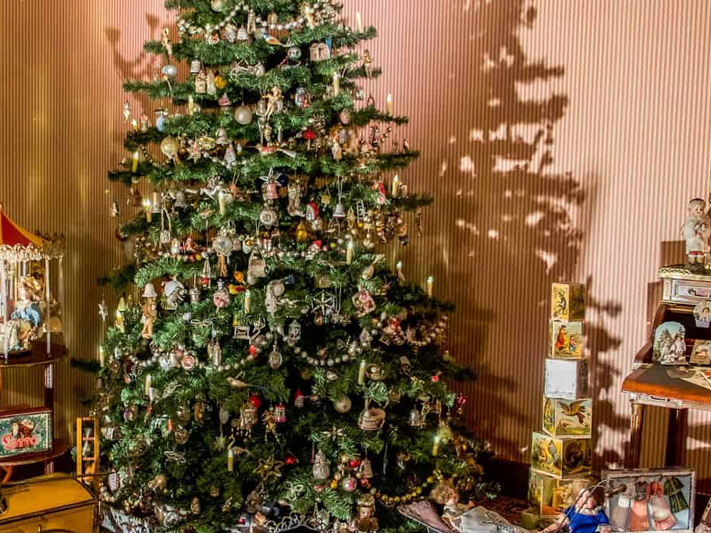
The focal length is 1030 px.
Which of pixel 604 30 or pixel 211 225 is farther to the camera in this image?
pixel 604 30

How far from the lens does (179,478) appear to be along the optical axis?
17.0 ft

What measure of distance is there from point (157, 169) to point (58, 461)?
223 cm

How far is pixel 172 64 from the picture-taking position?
21.6ft

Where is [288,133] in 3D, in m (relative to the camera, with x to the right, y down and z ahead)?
(-0.35, -0.70, 5.41)

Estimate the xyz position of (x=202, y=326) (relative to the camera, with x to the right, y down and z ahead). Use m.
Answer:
(-0.78, 0.31, 5.23)

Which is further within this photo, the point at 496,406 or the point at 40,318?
the point at 496,406

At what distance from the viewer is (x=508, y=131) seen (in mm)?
6847

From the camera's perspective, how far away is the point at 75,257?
6583mm

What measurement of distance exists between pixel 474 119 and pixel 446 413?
1986mm

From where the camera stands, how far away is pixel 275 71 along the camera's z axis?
5239 mm

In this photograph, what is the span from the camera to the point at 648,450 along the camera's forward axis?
649 centimetres

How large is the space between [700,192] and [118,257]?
12.0ft

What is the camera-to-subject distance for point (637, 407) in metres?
5.89

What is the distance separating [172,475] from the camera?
5.16m

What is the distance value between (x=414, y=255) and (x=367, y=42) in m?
1.57

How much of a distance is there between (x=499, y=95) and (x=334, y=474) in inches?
114

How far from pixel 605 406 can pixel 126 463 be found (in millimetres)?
3021

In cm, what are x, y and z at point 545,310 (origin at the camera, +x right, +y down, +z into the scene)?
(119, 29, 679)

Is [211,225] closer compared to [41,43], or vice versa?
[211,225]

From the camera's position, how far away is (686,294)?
19.5 feet
